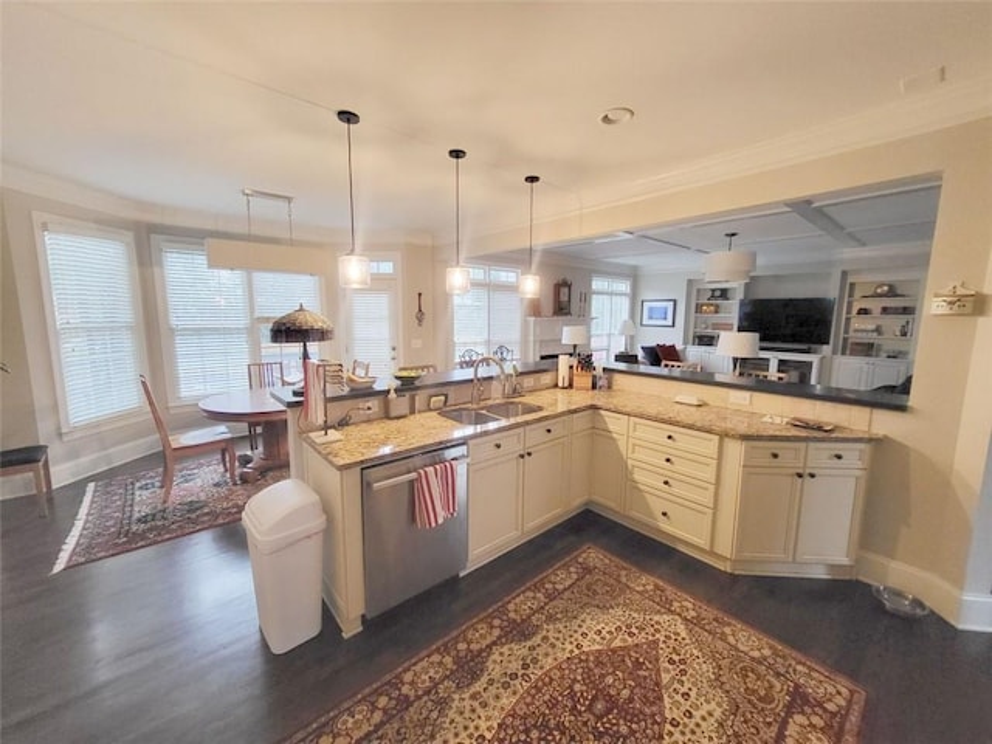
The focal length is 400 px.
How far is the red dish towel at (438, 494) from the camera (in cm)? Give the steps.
Endpoints: (433, 464), (435, 527)
Physical size ≈ 33.8 cm
Size in pixels = √((435 − 433)² + (527 − 464)²) = 63 px
Depth = focal length × physical size ÷ size in pixels = 400 × 33.8 ÷ 63 = 214.6 cm
